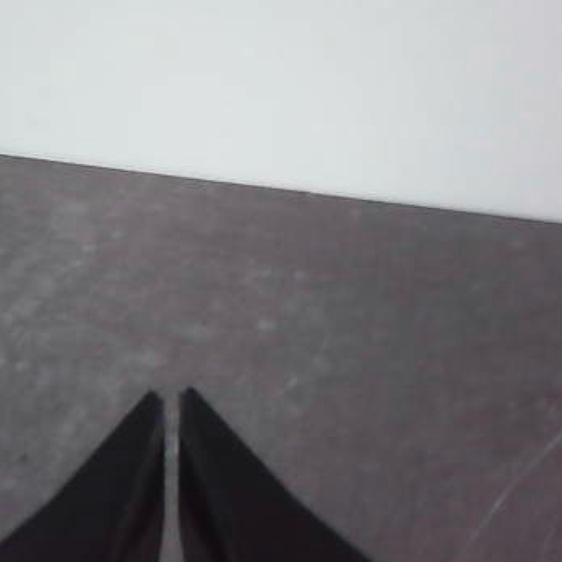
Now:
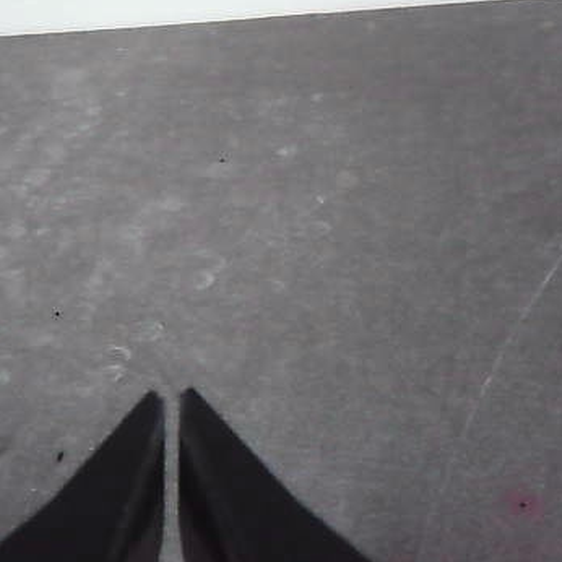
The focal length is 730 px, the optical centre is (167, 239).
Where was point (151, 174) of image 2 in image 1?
[135, 325]
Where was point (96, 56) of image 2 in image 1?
[98, 193]
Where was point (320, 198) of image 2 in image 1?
[293, 381]
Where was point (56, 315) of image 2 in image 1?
[22, 459]
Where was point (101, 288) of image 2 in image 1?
[72, 437]
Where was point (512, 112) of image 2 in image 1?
[477, 326]
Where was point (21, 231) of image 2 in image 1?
[2, 362]
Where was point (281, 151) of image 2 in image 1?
[261, 324]
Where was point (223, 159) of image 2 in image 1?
[205, 322]
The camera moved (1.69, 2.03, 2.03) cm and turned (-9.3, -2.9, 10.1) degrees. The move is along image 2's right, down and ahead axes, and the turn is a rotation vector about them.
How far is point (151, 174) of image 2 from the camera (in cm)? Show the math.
In image 1: (135, 325)
Lens distortion: small
Without the rotation = (135, 325) rotated by (9.3, 2.9, -10.1) degrees = (177, 208)
Parallax in y = 208 - 174 = 34 px
Pixels from centre = 208 - 239 = -31 px
Depth = (focal length · move down - pixels from centre · move ahead) / parallax = (730 · 2.03 - (-31) · 2.03) / 34 = (1481.9 - (-62.93)) / 34 = 1544.83 / 34 = 45.4 cm
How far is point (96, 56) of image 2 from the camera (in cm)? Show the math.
In image 1: (98, 193)
Lens distortion: small
Without the rotation = (98, 193) rotated by (9.3, 2.9, -10.1) degrees = (116, 83)
Parallax in y = 83 - 56 = 27 px
Pixels from centre = 83 - 239 = -156 px
Depth = (focal length · move down - pixels from centre · move ahead) / parallax = (730 · 2.03 - (-156) · 2.03) / 27 = (1481.9 - (-316.68)) / 27 = 1798.58 / 27 = 66.6 cm
